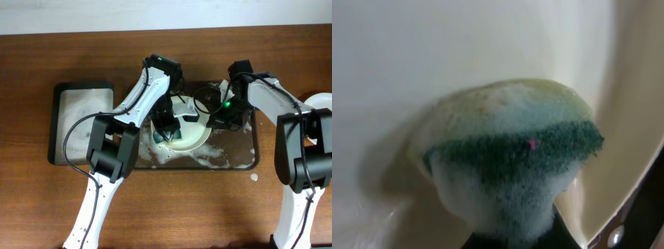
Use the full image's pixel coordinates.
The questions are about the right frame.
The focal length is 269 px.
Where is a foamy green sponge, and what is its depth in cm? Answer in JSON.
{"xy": [510, 150], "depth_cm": 6.6}
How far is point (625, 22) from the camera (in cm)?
9.4
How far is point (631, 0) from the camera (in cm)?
9.1
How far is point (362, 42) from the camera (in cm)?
6.1
